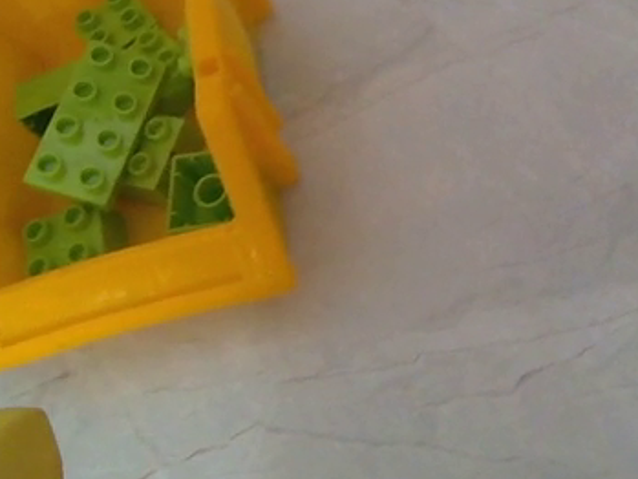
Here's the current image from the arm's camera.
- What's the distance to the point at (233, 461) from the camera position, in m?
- 0.257 m
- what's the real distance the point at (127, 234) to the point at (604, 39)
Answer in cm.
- 20.6 cm
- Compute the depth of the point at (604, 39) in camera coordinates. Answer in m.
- 0.268 m
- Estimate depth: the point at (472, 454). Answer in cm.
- 23.1 cm
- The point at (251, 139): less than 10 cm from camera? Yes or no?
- no
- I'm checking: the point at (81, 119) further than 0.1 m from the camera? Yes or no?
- yes
